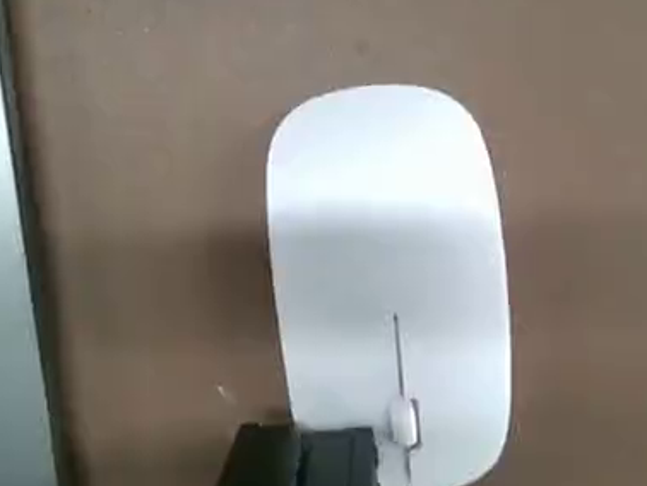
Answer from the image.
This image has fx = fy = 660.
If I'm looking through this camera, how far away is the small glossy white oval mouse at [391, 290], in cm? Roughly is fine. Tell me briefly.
The camera is separated from the small glossy white oval mouse at [391, 290] by 17 cm.
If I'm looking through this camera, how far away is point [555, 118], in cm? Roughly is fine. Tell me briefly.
The camera is separated from point [555, 118] by 18 cm.
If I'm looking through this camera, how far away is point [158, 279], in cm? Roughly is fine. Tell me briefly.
The camera is separated from point [158, 279] by 18 cm.
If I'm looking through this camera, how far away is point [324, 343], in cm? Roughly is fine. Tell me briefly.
The camera is separated from point [324, 343] by 17 cm.
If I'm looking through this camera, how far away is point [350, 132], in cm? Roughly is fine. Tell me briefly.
The camera is separated from point [350, 132] by 17 cm.
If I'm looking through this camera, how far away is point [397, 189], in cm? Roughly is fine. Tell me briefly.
The camera is separated from point [397, 189] by 17 cm.
